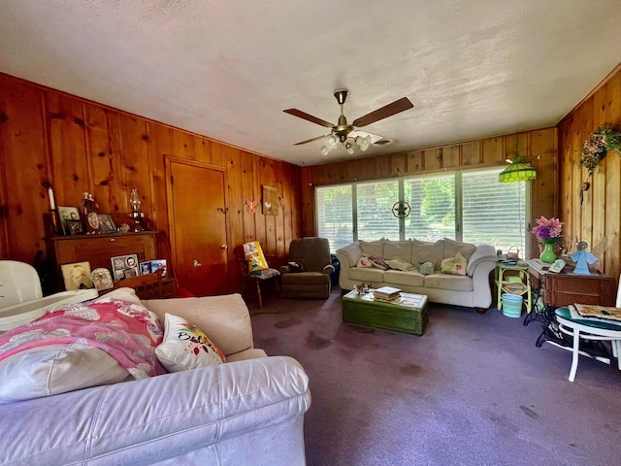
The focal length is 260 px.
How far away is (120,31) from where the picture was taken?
1.58m

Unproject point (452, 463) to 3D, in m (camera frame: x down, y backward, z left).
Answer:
(1.20, -1.36, -0.74)

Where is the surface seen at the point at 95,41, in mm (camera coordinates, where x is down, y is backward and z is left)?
(-1221, -1663, 1369)

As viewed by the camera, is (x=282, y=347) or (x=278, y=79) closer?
(x=278, y=79)

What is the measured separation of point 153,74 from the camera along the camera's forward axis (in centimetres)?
206

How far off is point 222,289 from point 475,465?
3428 mm

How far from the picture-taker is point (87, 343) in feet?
2.86

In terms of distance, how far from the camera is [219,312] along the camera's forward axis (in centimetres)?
164

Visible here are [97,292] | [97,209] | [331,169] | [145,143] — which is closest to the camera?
[97,292]

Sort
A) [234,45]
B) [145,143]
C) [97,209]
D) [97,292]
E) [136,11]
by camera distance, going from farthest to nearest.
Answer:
1. [145,143]
2. [97,209]
3. [97,292]
4. [234,45]
5. [136,11]

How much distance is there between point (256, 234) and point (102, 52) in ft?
10.3

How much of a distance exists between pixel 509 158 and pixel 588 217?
1308 millimetres

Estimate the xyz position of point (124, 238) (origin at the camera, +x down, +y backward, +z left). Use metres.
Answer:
(0.05, -2.52, 1.79)

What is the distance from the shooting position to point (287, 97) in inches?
98.6

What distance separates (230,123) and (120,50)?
1.46 metres

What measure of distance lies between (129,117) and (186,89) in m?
0.99

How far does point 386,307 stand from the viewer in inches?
114

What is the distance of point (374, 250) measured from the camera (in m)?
4.57

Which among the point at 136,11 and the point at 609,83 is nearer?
the point at 136,11

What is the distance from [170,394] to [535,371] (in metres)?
2.69

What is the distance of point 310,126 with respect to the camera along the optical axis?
3.31 m

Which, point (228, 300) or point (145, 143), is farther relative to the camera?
point (145, 143)

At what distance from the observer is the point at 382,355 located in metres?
2.43
